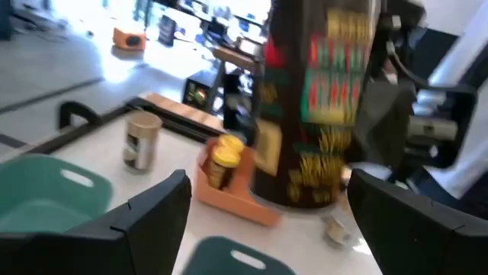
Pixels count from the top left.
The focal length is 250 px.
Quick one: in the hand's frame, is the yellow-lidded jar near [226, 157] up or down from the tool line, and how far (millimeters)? The TCP, moving up or down in the gripper frame to center on the yellow-lidded jar near [226, 157], needs to go 126 mm down.
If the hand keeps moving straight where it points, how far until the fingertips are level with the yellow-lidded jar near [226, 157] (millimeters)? The fingertips would draw level with the yellow-lidded jar near [226, 157] after a forward move of 310 mm.
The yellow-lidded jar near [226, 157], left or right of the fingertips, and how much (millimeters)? The sideways correction needed to align the end effector with the yellow-lidded jar near [226, 157] is 47 mm to the left.
